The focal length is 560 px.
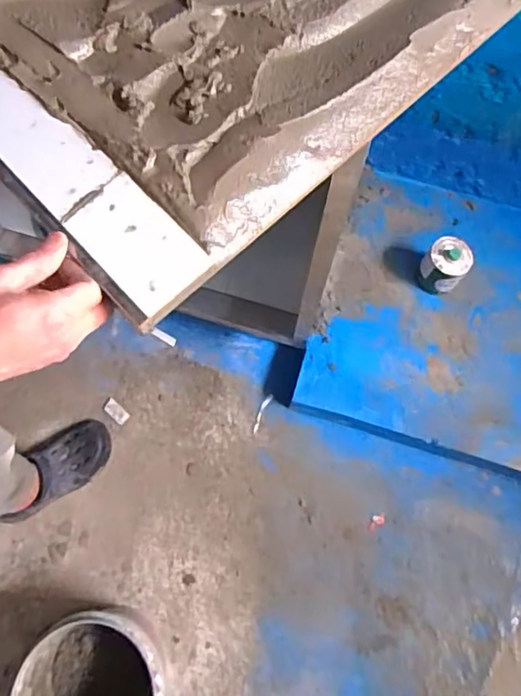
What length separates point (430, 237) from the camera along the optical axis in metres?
1.397

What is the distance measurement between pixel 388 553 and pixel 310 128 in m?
1.063

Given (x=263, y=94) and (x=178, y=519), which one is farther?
(x=178, y=519)

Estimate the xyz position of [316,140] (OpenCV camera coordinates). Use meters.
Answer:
(0.049, -0.182, 0.473)

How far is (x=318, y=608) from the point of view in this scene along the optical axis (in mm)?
1260

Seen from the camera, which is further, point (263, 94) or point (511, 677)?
point (511, 677)

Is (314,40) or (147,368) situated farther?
(147,368)

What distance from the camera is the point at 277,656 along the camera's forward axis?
4.067 ft

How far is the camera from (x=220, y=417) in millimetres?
1375

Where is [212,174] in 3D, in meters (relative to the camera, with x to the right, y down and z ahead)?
(-0.040, -0.146, 0.454)

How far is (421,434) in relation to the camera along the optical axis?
1.281m

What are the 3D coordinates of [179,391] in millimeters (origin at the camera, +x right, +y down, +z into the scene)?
(-196, 97, 1376)

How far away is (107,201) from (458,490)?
3.730 feet

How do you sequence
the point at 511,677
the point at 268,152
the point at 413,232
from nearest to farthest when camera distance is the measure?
the point at 268,152 → the point at 511,677 → the point at 413,232

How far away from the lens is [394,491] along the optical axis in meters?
1.335

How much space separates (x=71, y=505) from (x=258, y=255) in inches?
27.20

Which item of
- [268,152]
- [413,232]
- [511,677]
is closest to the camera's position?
[268,152]

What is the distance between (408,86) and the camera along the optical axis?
498mm

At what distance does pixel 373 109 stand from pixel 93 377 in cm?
103.0

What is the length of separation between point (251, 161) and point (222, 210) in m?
0.051

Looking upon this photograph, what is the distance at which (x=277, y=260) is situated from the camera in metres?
1.128

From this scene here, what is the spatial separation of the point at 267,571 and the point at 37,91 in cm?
107.8

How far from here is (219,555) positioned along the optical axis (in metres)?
1.283
